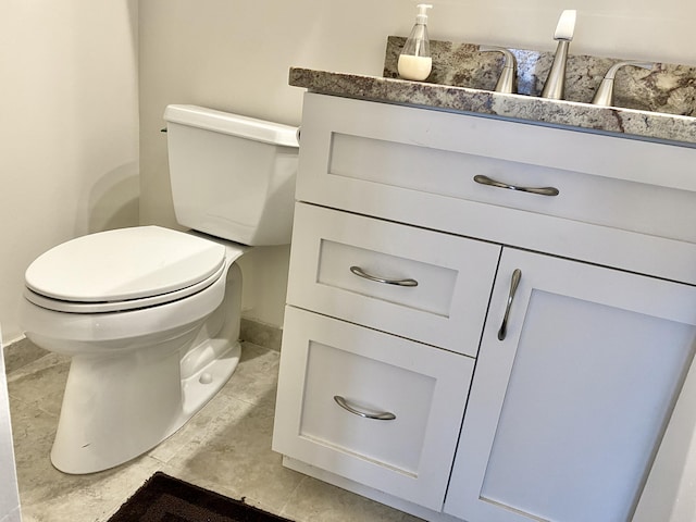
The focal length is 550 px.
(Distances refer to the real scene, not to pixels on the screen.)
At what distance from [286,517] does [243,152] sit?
884mm

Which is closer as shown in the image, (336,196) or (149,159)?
(336,196)

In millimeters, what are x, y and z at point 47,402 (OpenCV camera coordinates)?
(-791, 373, 1441)

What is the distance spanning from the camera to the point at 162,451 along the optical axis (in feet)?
4.37

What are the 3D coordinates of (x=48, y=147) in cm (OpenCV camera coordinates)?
(-82, -31, 151)

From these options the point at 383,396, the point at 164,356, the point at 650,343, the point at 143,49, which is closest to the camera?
the point at 650,343

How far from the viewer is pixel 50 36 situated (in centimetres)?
143

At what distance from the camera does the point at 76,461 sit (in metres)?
1.23

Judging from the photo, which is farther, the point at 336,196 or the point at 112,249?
the point at 112,249

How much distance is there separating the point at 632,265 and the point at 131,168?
4.99 feet

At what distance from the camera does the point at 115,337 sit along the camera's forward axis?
3.66ft

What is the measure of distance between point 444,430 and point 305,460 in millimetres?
343

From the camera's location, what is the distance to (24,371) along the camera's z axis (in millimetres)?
1560

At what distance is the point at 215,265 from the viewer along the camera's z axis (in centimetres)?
132

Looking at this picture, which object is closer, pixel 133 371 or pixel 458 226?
pixel 458 226

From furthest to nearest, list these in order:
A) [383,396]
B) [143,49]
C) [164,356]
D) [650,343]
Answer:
[143,49]
[164,356]
[383,396]
[650,343]

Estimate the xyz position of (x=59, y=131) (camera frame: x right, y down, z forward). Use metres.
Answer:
(-0.80, -0.36, 1.53)

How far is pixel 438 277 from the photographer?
1.00 metres

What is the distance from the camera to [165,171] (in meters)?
1.80

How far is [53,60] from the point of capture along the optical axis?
146cm

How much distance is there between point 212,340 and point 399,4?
108 centimetres

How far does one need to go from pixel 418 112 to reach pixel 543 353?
0.47 meters

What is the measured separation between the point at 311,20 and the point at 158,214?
0.83 meters
